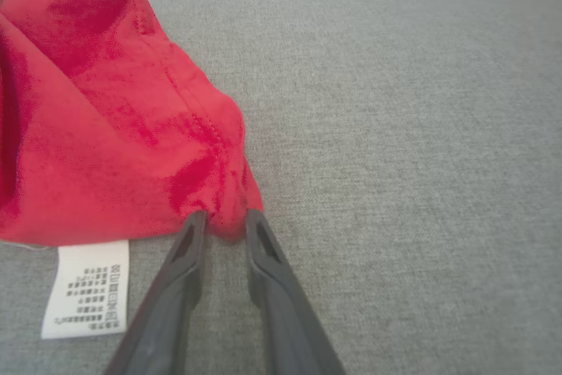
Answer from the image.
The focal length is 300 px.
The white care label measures 3 centimeters across.
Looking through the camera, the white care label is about 10 centimeters away.
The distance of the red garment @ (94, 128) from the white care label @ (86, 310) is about 7 centimeters.
